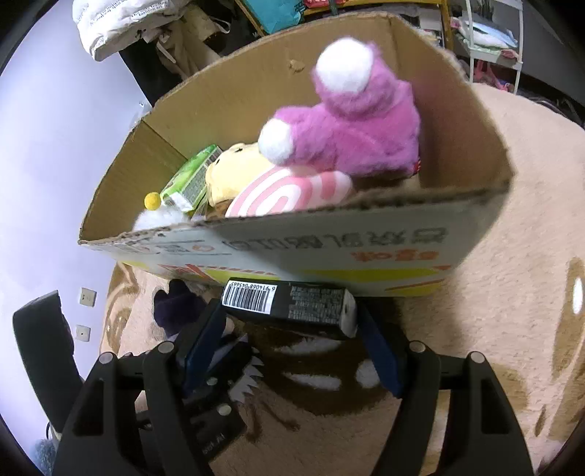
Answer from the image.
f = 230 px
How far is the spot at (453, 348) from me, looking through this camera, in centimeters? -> 10.3 cm
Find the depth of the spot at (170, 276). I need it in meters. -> 0.168 m
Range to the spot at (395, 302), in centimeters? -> 12.9 cm
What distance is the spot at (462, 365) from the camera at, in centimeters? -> 5.9 cm
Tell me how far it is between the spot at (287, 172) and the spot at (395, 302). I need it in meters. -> 0.102 m
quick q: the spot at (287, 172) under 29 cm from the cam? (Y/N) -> Y
